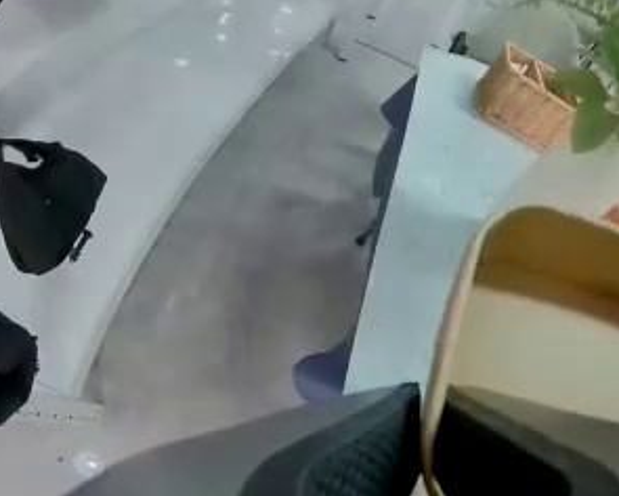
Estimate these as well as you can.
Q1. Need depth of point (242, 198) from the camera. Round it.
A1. That's 106 cm.

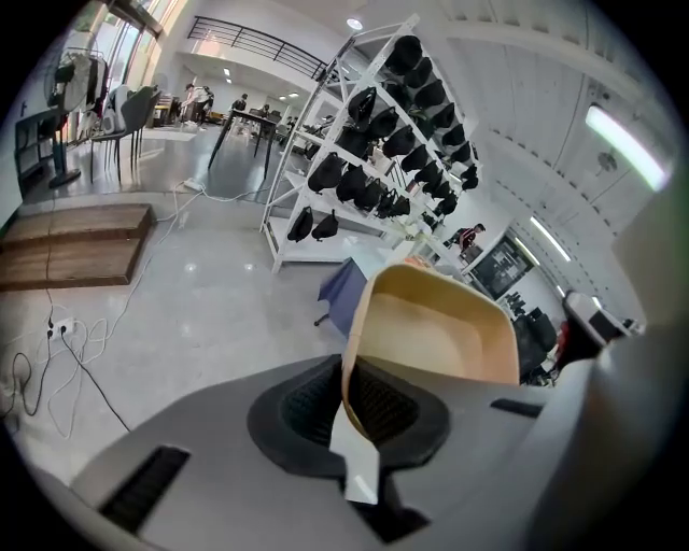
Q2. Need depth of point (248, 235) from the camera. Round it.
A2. That's 145 cm.

